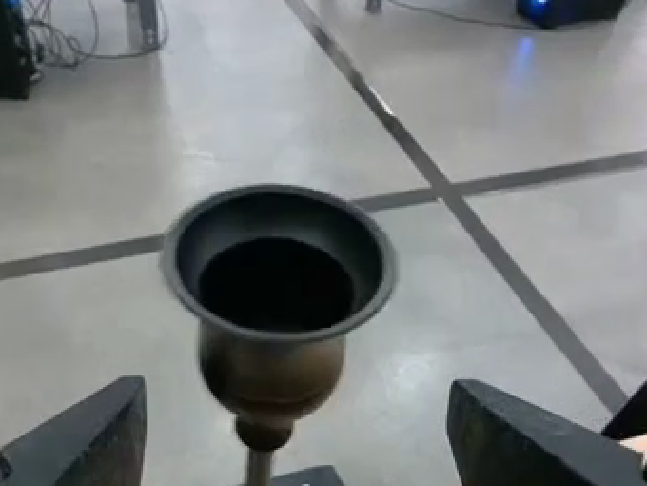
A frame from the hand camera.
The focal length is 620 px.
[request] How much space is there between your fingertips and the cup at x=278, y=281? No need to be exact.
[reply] 3 cm.
